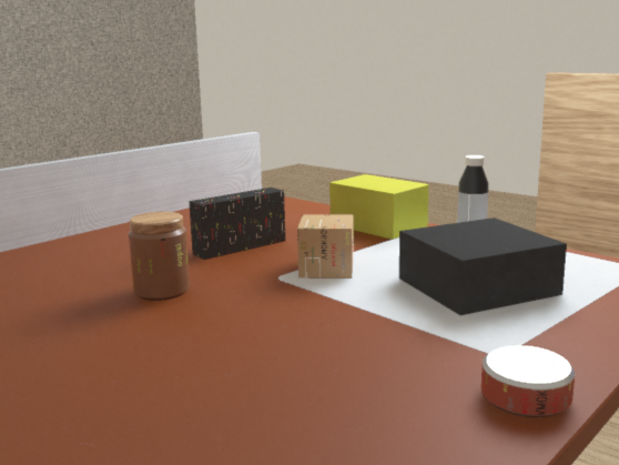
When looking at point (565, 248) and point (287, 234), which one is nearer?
point (565, 248)

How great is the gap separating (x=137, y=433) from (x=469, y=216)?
69.8cm

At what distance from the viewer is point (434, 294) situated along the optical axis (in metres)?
0.89

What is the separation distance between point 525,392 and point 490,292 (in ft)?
0.85

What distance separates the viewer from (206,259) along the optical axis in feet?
3.58

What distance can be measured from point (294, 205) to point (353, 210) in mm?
239

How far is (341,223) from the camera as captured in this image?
992 mm

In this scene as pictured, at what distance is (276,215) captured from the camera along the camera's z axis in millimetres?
1157

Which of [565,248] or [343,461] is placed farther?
[565,248]

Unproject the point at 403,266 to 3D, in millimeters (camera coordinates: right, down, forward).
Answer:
(134, 49, 963)

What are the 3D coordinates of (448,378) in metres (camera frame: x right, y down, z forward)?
(0.142, 0.150, 0.689)

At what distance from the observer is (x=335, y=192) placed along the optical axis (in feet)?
4.10

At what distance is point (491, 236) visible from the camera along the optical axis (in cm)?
91.9

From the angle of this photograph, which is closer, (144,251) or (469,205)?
(144,251)

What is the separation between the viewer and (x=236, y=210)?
1106 mm

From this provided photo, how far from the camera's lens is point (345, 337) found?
0.79 m

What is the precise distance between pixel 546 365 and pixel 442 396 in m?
0.10
